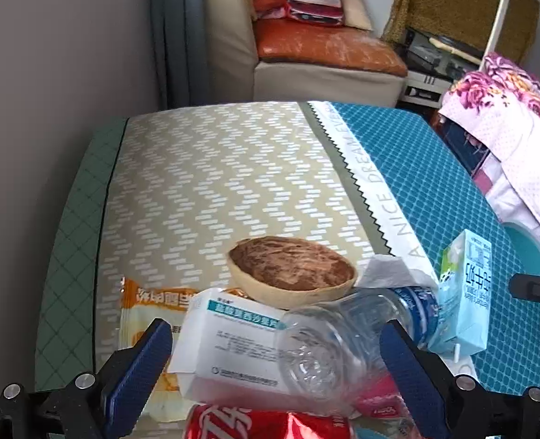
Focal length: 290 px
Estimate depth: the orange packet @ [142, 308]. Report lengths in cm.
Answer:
19.0 cm
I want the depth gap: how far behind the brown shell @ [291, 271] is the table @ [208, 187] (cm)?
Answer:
6.1 cm
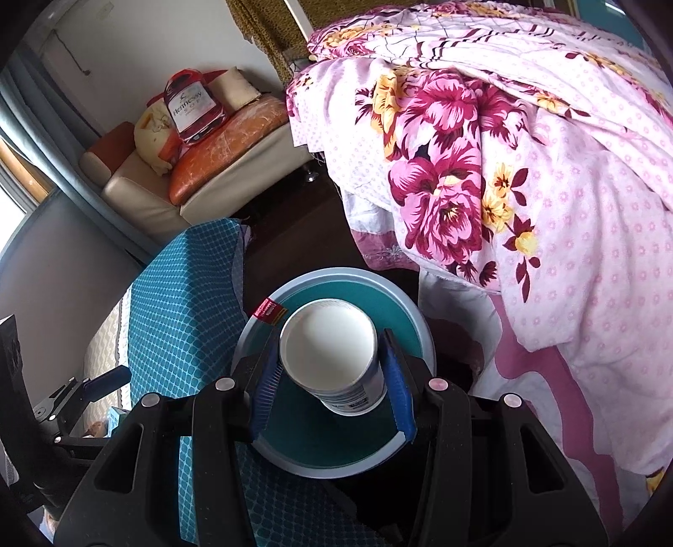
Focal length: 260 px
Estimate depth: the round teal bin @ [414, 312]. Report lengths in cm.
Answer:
24.0 cm
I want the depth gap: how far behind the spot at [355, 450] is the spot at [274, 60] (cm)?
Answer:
84.8 cm
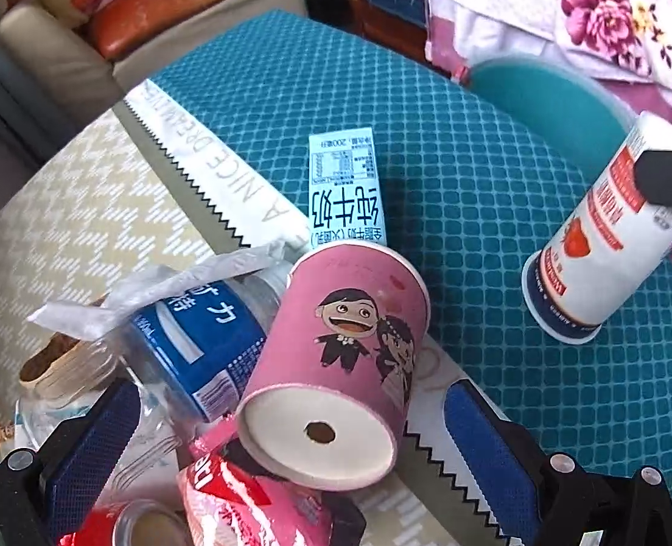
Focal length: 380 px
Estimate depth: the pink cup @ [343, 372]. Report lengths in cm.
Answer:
10.4 cm
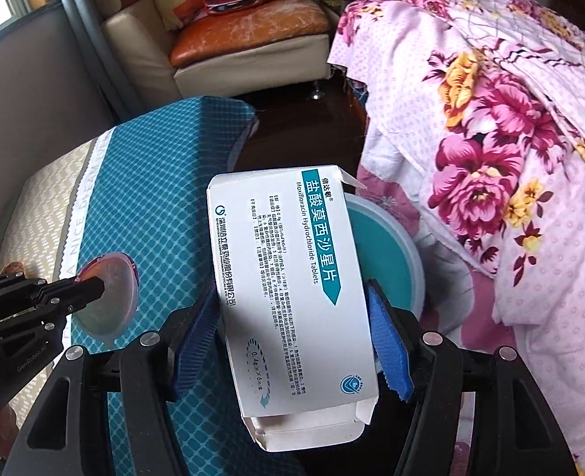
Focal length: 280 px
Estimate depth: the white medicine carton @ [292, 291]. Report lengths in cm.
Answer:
10.8 cm
